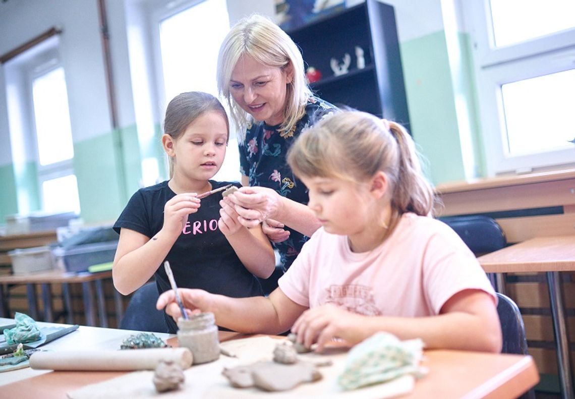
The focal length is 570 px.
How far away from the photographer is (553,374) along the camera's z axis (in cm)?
262

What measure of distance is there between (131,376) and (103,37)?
474 centimetres

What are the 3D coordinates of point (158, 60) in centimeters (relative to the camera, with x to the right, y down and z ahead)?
(-118, -126, 521)

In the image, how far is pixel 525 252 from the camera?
215 cm

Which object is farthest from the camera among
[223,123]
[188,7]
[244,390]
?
[188,7]

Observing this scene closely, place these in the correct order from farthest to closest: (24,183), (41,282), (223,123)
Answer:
(24,183) → (41,282) → (223,123)

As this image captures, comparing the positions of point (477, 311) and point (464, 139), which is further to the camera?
point (464, 139)

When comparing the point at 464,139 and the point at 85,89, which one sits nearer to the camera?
the point at 464,139

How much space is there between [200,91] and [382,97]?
162 cm

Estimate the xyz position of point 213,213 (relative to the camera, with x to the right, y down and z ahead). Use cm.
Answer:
(-22, 4, 169)

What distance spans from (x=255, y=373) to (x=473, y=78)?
110 inches

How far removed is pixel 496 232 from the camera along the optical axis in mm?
2707

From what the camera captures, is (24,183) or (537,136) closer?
(537,136)

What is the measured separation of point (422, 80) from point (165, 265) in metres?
2.47

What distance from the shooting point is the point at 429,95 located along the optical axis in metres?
3.23

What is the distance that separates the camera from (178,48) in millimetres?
5125

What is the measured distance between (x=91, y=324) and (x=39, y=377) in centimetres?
311

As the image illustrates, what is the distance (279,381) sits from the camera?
830mm

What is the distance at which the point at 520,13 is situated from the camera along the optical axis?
3057mm

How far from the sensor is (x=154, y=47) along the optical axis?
17.2 feet

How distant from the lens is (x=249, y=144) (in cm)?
193

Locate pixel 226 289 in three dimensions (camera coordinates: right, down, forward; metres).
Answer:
(-0.17, 0.25, 1.59)

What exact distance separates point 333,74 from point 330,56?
0.12m
